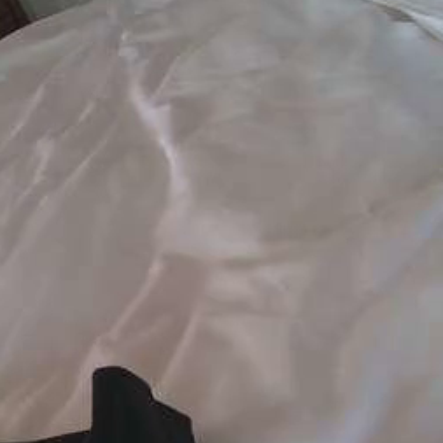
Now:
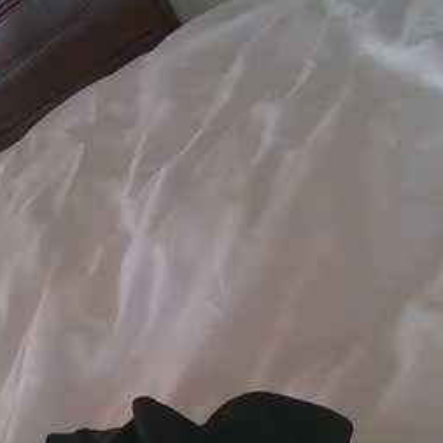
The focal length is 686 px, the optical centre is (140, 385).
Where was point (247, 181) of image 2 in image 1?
[11, 217]
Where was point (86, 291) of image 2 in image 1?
out of view
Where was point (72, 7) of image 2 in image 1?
out of view
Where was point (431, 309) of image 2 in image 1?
[105, 346]
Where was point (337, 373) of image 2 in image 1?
[33, 395]
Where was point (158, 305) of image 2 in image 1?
out of view
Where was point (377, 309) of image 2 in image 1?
[72, 343]
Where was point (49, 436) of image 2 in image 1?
out of view
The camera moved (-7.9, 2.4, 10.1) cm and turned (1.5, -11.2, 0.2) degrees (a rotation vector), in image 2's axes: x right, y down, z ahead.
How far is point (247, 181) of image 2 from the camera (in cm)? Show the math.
Same point in image 1: (11, 217)
Lens distortion: small
Without the rotation = (11, 217) rotated by (-1.5, 11.2, -0.2) degrees = (146, 239)
Parallax in x = 146 - 247 = -101 px
Pixels from centre = 146 - 140 = 6 px
Depth = (focal length · move right - pixels from centre · move ahead) / parallax = (686 · (-7.9) - 6 · 10.1) / (-101) = (-5419.4 - 60.6) / (-101) = -5480 / (-101) = 54.3 cm
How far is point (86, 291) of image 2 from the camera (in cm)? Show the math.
Same point in image 1: out of view, so can't triangulate
Estimated depth ≈ 57.3 cm
